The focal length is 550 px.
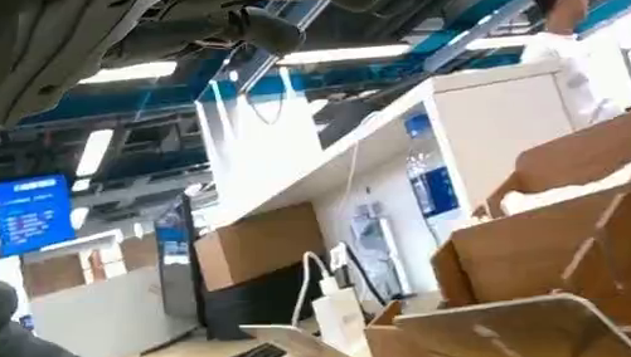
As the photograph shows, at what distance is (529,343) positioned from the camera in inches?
3.87

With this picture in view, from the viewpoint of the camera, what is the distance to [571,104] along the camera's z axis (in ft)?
2.046

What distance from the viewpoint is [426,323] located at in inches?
4.61

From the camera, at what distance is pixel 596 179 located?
0.264 meters

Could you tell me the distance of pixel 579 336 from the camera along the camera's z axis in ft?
0.285
